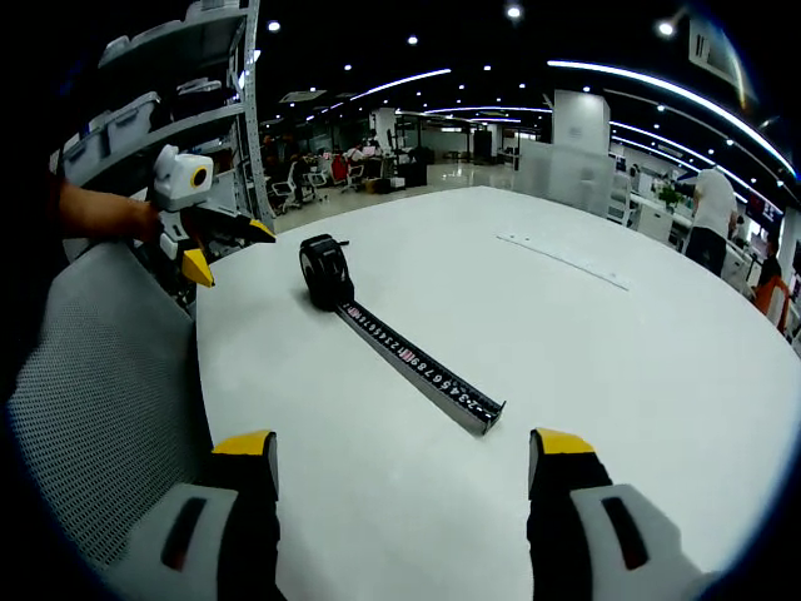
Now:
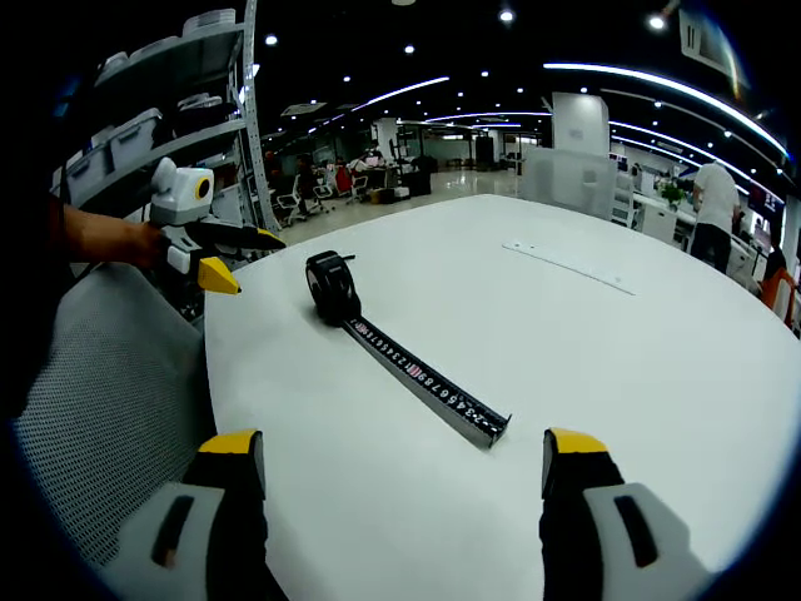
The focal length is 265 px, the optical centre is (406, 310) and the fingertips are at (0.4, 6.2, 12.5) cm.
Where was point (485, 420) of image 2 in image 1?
[479, 406]
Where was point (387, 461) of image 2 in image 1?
[379, 446]
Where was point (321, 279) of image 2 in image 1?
[314, 262]
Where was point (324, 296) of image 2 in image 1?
[317, 279]
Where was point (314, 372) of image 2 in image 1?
[306, 355]
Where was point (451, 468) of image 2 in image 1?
[443, 455]
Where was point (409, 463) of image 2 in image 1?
[402, 449]
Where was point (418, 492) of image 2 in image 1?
[410, 479]
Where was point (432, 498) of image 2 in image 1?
[424, 485]
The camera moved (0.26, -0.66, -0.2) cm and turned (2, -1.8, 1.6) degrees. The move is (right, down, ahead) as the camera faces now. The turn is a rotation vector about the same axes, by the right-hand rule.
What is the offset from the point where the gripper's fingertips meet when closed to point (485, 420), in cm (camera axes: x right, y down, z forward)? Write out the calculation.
Same point in image 1: (479, 406)
Lens distortion: small
With the camera's turn undone = (479, 406) rotated by (-2, 1.8, -1.6) degrees = (492, 415)
Disparity in x = 492 - 485 = 7 px, too small to triangulate
Depth by eye ≈ 19.0 cm
Right of the camera ≈ 6.3 cm
Down from the camera ≈ 8.7 cm
From the fingertips = (right, down, depth) - fingertips = (6.3, 8.7, 19.0) - (0.4, 6.2, 12.5) = (5.9, 2.5, 6.5) cm
Between the fingers? no
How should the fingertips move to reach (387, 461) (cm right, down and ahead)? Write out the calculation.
Same point in image 1: (379, 446)
Lens distortion: too large to triangulate
Depth by eye ≈ 18.3 cm
Right of the camera ≈ -1.5 cm
Down from the camera ≈ 11.8 cm
From the fingertips = (right, down, depth) - fingertips = (-1.5, 11.8, 18.3) - (0.4, 6.2, 12.5) = (-1.9, 5.6, 5.8) cm
Between the fingers? no
